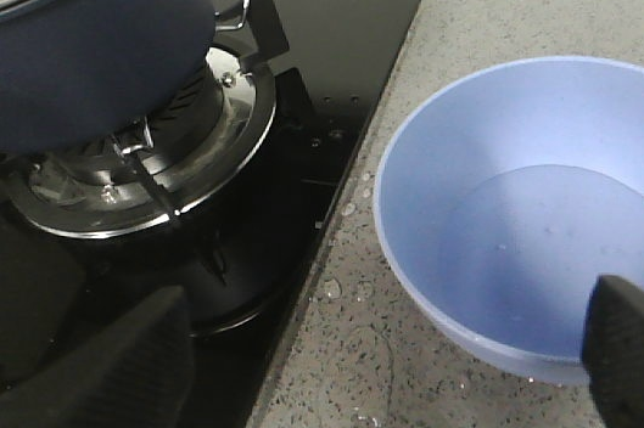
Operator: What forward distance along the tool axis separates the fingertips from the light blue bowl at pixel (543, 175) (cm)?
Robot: Around 18.5 cm to go.
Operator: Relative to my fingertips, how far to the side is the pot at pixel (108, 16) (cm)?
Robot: Approximately 12.1 cm left.
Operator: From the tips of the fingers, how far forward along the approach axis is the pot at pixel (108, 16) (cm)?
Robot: The pot at pixel (108, 16): 16.9 cm.
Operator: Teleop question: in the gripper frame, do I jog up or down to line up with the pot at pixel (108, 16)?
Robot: In the tool frame, pointing straight at the pot at pixel (108, 16) requires the gripper to move up.
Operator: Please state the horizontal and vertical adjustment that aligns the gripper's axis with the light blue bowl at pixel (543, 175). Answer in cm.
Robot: It's 7.9 cm right and 4.3 cm down in the gripper's frame.
